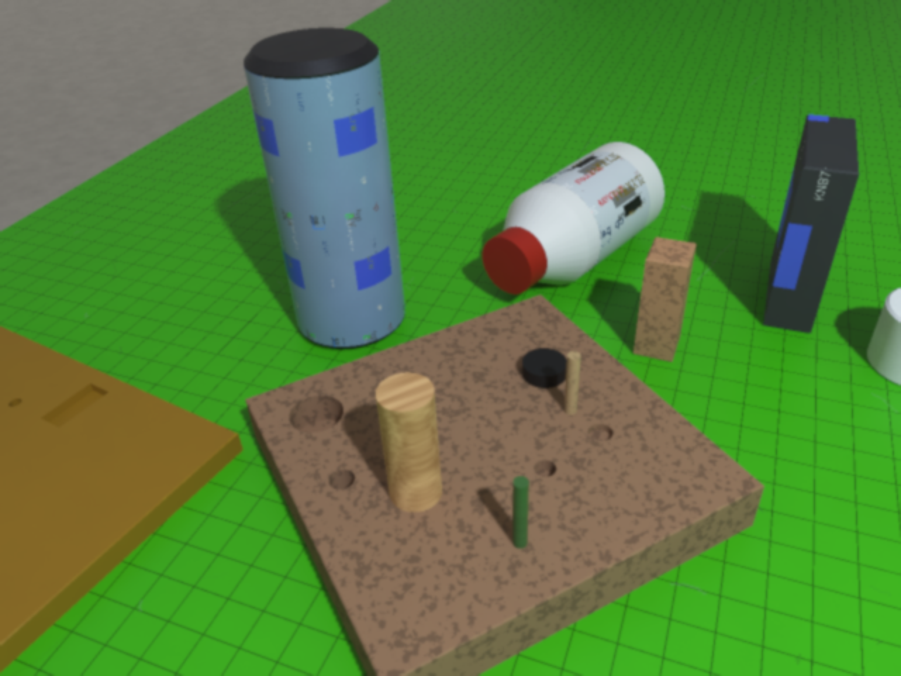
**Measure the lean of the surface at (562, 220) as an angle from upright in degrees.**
43 deg

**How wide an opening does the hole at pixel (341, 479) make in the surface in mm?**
9 mm

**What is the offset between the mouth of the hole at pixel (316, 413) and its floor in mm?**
13 mm

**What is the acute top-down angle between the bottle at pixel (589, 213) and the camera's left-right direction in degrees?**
48 deg

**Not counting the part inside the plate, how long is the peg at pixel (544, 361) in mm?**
6 mm

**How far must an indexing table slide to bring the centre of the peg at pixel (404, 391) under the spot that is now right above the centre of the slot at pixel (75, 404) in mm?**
161 mm

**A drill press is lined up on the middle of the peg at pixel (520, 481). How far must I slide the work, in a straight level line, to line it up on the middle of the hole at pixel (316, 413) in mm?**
97 mm

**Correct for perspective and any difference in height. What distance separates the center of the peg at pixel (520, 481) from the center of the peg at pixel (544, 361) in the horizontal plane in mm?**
84 mm

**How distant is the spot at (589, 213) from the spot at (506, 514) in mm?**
173 mm

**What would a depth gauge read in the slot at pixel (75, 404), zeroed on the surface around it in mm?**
4 mm

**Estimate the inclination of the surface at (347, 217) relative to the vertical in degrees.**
0 deg

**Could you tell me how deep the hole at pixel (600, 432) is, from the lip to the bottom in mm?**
3 mm

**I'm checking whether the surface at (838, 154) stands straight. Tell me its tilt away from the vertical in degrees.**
90 deg

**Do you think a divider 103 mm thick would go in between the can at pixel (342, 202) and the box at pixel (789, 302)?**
yes

